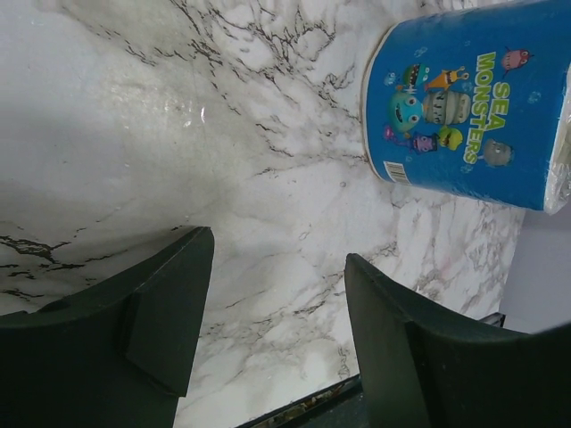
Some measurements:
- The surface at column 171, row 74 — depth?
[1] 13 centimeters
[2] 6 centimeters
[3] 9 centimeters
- 1
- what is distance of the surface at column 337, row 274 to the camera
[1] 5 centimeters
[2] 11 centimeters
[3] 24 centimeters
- 3
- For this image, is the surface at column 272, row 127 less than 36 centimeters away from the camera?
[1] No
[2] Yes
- 2
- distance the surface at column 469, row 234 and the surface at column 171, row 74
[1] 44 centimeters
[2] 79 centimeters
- 1
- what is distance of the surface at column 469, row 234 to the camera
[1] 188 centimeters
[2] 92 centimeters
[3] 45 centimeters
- 3
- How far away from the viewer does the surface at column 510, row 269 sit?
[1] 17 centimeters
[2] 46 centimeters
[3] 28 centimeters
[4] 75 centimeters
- 4
